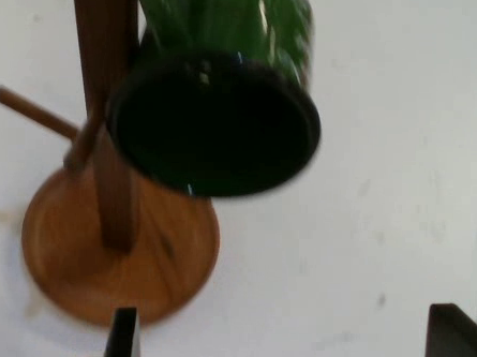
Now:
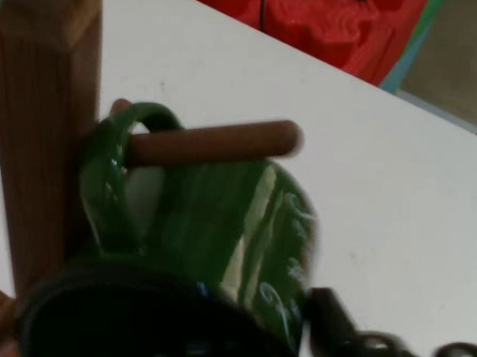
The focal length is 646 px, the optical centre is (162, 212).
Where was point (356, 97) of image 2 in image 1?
out of view
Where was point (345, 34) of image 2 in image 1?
out of view
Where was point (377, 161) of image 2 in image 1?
out of view
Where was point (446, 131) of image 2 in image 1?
out of view
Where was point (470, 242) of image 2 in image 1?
[431, 36]
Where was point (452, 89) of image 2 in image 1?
out of view
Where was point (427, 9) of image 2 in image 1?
out of view
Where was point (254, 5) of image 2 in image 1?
out of view
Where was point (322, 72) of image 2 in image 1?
out of view
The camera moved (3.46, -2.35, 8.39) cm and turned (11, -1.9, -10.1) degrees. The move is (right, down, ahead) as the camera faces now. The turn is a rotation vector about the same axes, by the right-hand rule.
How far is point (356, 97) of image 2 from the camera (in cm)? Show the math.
Same point in image 1: out of view, so can't triangulate
Depth by eye ≈ 63.4 cm
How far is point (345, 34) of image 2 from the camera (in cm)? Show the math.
Same point in image 1: out of view, so can't triangulate
Depth by eye ≈ 78.7 cm
